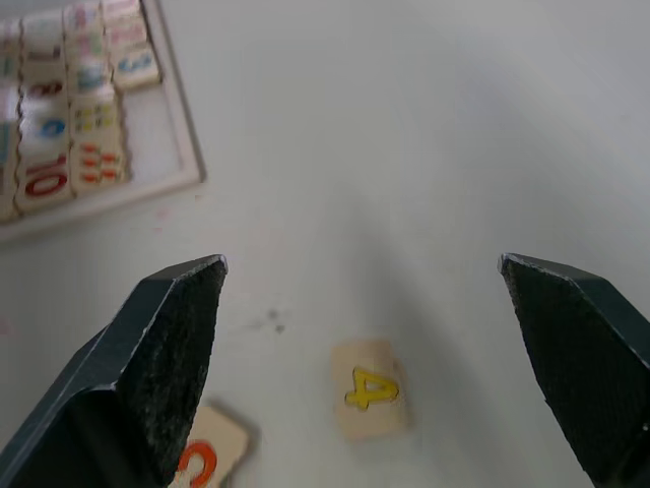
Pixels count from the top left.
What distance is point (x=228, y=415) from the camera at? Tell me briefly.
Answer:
Somewhere near 15.4 cm.
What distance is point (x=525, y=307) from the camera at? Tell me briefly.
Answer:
Somewhere near 9.1 cm.
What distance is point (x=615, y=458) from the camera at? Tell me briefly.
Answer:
Somewhere near 6.3 cm.
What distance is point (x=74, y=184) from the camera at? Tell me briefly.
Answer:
Somewhere near 21.1 cm.
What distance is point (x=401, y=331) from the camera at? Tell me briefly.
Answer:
Somewhere near 16.8 cm.
